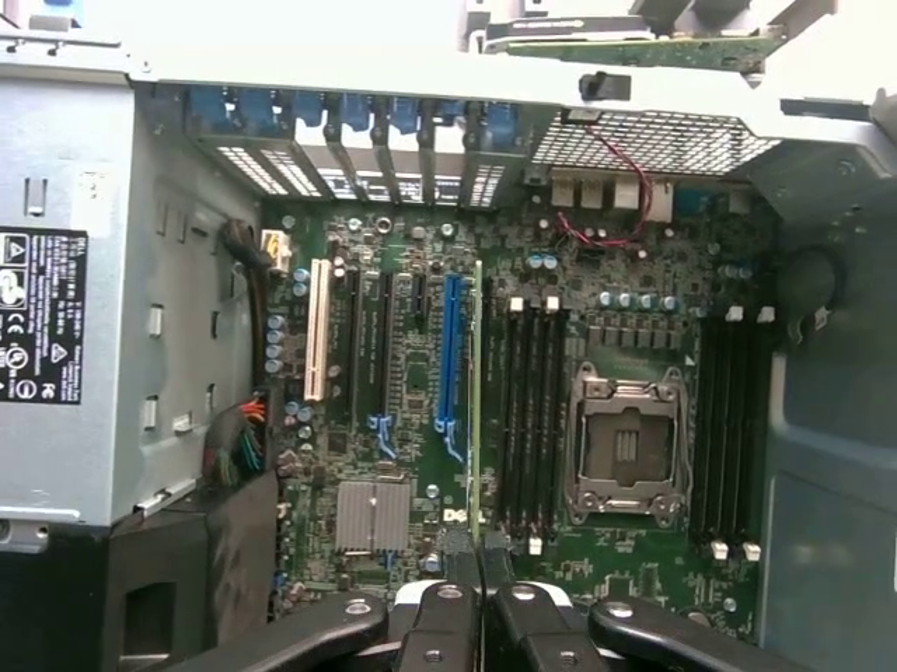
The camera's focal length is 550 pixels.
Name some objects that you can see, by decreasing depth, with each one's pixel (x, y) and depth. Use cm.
1. green motherboard: [426, 368]; 35.1 cm
2. red wire: [645, 185]; 32.1 cm
3. metal computer case: [97, 123]; 20.2 cm

